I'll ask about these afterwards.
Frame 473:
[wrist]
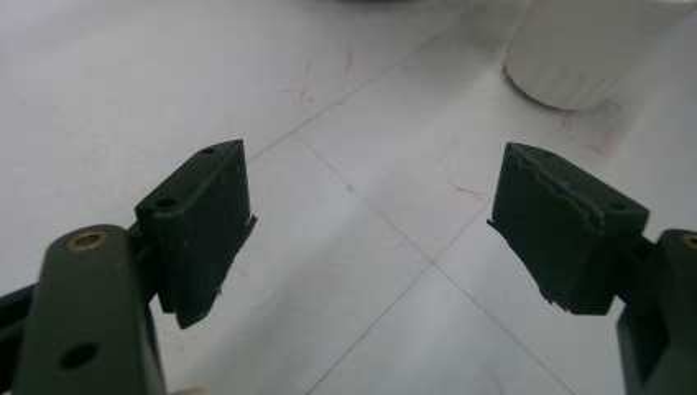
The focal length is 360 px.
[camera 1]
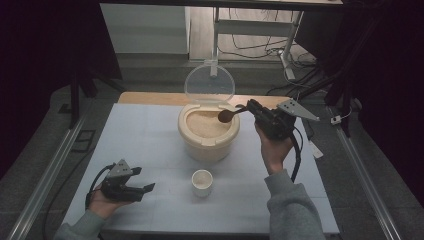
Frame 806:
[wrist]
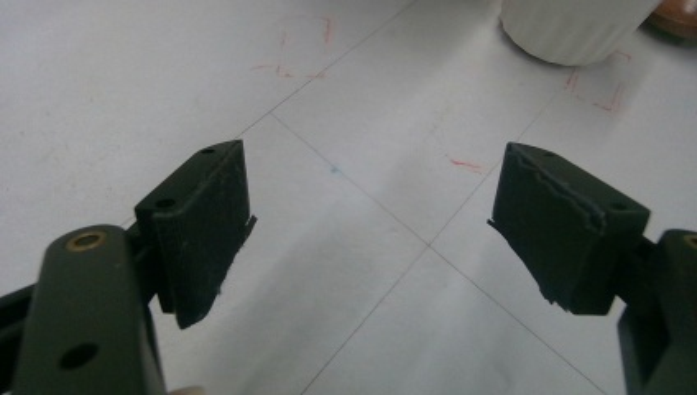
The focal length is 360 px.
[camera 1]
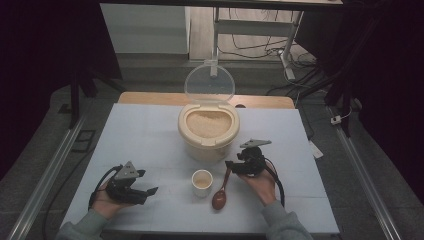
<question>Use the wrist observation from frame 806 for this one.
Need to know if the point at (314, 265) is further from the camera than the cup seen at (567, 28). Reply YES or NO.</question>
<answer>NO</answer>
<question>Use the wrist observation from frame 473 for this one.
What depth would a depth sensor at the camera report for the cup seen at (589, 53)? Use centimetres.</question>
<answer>16.6</answer>
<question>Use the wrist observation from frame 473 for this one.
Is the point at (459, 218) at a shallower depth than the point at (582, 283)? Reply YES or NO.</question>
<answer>NO</answer>
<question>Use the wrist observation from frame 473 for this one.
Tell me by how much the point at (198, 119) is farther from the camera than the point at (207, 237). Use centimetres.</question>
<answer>9.6</answer>
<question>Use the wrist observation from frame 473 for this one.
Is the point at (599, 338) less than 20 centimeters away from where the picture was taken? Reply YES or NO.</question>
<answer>YES</answer>
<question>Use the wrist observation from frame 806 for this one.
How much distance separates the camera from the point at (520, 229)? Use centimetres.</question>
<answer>9.2</answer>
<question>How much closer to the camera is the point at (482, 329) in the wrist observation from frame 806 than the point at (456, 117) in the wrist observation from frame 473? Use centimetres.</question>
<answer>6.8</answer>
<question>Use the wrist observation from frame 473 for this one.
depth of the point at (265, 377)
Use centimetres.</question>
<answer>12.6</answer>
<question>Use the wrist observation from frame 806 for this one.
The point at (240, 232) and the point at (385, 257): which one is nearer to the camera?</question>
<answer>point at (240, 232)</answer>
